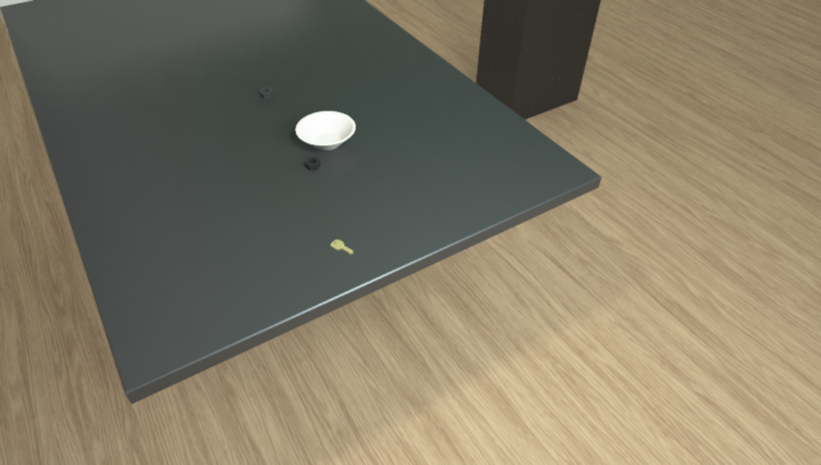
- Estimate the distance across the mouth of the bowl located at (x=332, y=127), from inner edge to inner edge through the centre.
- About 10.9 cm
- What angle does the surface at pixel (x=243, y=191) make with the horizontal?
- About 0 degrees
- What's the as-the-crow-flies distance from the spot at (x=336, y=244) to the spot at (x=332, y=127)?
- About 32.9 cm
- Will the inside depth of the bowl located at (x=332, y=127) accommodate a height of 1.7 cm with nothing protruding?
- Yes
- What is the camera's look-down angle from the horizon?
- About 44 degrees
